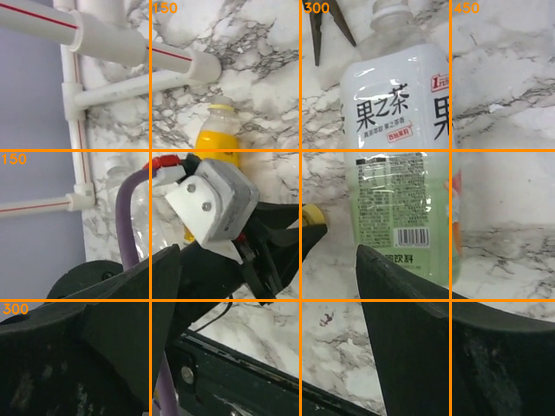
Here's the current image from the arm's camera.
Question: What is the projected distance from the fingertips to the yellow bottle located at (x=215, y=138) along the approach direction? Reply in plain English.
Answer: The along-axis distance from the fingertips to the yellow bottle located at (x=215, y=138) works out to 23.2 cm.

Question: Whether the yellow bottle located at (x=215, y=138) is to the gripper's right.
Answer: No.

